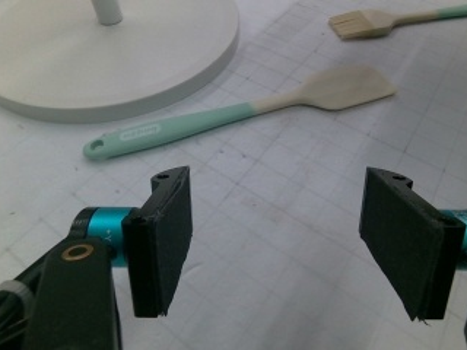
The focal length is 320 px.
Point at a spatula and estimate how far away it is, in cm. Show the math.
Location: (340, 88)
Endpoints: (93, 140), (384, 78)
Span in the image = sqrt((384 - 93)**2 + (140 - 78)**2) = 298 px
Actual span ~ 20.5 cm
Depth = focal length * actual span / span in the image = 320 * 20.5 / 298 = 22.0 cm
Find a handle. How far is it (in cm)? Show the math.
Location: (152, 134)
Endpoints: (84, 153), (253, 106)
Span in the image = sqrt((253 - 84)**2 + (153 - 106)**2) = 175 px
Actual span ~ 10.7 cm
Depth = focal length * actual span / span in the image = 320 * 10.7 / 175 = 19.6 cm
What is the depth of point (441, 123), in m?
0.210
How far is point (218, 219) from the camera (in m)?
0.167
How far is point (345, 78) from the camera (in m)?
0.234
